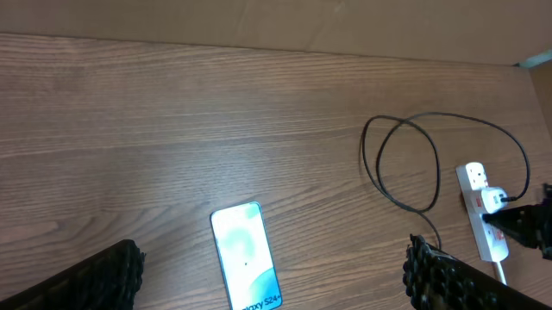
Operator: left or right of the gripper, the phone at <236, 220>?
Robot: left
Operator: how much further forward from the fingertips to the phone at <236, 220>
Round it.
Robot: roughly 26 cm
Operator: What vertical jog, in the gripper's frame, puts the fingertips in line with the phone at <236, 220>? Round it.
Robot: 20 cm down
